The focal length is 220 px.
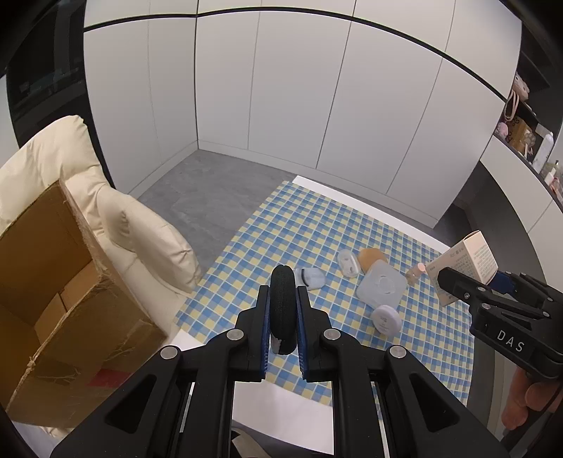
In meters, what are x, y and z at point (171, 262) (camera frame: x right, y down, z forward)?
(-0.179, 0.040, 0.321)

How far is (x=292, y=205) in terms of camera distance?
489mm

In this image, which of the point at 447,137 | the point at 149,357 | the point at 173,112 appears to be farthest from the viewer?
the point at 173,112

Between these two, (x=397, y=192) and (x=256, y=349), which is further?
(x=397, y=192)

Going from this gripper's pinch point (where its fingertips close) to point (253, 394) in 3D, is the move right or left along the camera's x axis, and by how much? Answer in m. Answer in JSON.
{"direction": "left", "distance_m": 0.037}

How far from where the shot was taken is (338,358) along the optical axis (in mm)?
65

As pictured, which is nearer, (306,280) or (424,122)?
(306,280)

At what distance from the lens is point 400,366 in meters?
0.056

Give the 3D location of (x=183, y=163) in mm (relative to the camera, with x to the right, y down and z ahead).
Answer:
(-674, -525, 1337)

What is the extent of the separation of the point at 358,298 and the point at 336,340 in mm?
317

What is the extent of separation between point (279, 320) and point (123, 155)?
120.5 centimetres

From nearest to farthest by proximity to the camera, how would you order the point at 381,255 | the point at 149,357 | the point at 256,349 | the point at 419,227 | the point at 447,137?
the point at 256,349 < the point at 149,357 < the point at 381,255 < the point at 447,137 < the point at 419,227

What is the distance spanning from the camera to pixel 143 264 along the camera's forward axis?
394 millimetres

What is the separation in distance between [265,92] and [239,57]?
0.278 m

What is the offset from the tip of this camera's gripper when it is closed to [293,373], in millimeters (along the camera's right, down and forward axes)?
(20, 160, 138)

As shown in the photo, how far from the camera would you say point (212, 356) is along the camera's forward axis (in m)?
0.064

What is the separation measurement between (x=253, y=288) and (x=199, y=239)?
27.75 inches

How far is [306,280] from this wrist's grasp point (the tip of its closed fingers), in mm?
229

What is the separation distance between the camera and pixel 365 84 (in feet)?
2.649

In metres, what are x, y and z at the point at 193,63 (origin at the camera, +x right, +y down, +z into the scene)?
(-0.549, -1.104, 0.943)

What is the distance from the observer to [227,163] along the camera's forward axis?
1.366 metres

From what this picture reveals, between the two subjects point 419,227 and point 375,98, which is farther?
point 419,227

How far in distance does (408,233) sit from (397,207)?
0.896 m

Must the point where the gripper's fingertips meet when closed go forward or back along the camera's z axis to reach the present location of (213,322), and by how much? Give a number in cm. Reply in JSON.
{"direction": "forward", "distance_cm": 17.1}

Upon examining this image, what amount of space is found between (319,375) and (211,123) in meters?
1.547

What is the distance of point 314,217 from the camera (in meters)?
0.472

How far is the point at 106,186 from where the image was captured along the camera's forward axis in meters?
0.381
